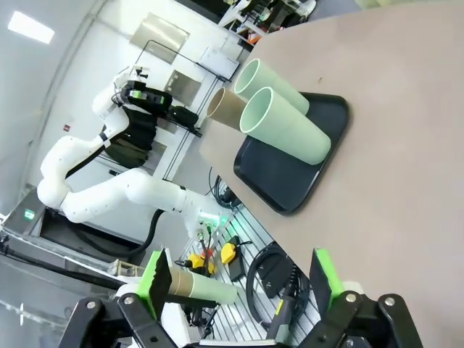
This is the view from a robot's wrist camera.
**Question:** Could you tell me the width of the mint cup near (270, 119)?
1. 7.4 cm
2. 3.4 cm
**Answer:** 1.

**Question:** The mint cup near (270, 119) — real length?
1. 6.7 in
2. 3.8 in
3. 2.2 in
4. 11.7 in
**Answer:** 1.

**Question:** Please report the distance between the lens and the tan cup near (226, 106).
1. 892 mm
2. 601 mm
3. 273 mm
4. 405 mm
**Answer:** 2.

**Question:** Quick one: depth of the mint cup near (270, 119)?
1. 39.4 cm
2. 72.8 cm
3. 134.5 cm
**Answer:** 1.

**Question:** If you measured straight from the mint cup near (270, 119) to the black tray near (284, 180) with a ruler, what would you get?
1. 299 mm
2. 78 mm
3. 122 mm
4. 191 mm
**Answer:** 4.

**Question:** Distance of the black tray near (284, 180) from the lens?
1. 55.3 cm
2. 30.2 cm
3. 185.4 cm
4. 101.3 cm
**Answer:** 1.

